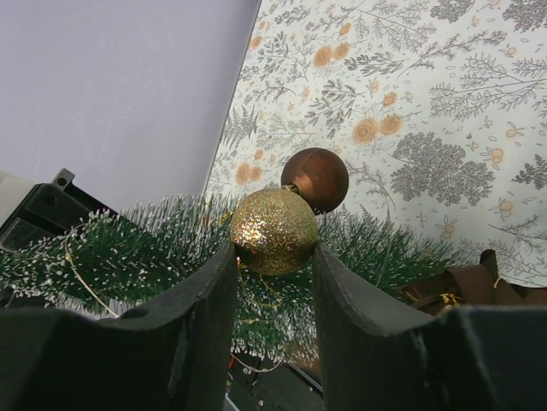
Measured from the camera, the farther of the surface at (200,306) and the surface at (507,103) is the surface at (507,103).
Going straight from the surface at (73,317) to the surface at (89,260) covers 14.6 centimeters.
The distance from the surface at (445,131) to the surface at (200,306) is 41.5 centimeters.
